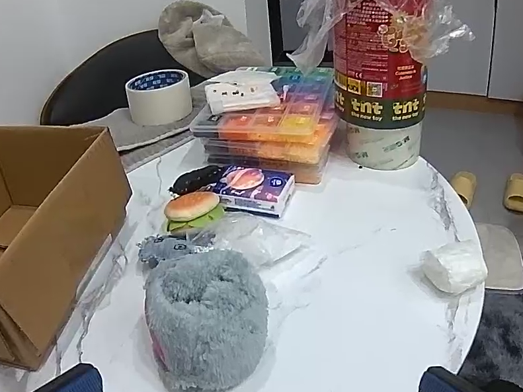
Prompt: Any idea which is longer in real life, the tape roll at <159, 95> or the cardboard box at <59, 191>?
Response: cardboard box

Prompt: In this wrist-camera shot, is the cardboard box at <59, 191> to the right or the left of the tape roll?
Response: left

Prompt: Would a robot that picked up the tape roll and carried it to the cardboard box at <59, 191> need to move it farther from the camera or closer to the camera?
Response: closer

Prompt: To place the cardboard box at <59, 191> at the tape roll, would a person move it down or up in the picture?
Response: up

